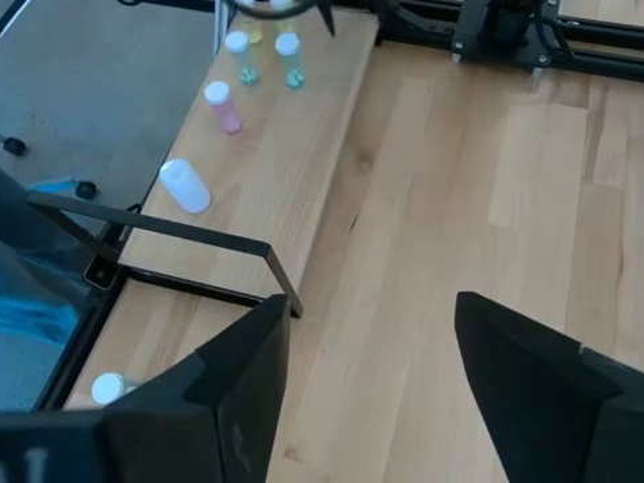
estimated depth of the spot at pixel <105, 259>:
18.4 in
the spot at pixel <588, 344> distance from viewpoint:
16.6 in
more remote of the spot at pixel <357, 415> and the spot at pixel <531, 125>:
the spot at pixel <531, 125>
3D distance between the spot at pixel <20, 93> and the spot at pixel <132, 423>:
91.5 in
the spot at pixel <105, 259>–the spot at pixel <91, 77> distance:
68.7 in
